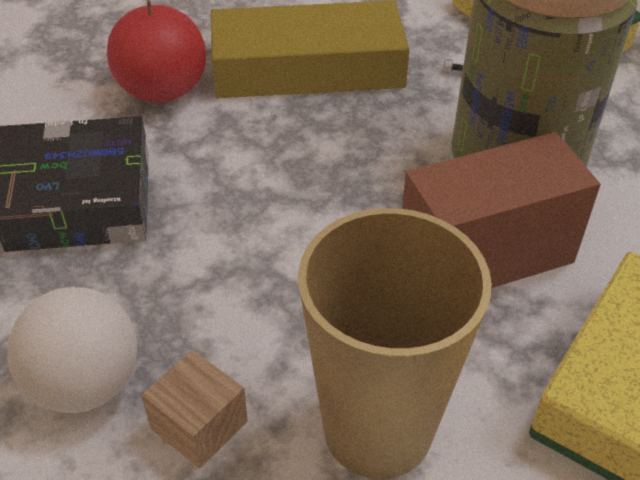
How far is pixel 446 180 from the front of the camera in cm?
43.0

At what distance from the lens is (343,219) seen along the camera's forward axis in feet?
1.120

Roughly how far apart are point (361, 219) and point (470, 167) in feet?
0.373

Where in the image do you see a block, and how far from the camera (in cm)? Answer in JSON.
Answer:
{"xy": [195, 408], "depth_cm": 37.6}

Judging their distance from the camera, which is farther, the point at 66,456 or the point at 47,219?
the point at 47,219

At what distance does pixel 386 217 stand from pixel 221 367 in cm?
13.0

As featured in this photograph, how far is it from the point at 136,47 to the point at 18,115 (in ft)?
0.312

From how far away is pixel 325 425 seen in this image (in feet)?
1.236

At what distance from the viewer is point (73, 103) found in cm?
56.2

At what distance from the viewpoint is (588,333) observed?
398 millimetres

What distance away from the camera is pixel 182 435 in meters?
0.376

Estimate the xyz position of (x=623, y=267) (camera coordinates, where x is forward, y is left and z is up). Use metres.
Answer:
(0.425, -0.148, -0.013)

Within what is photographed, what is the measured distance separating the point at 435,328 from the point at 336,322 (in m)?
0.042

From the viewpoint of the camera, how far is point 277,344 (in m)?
0.434

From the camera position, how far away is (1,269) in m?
0.466

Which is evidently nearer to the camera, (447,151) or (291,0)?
(447,151)

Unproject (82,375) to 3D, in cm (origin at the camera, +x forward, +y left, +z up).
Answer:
(37.2, 10.1, -5.8)

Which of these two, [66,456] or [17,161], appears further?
[17,161]
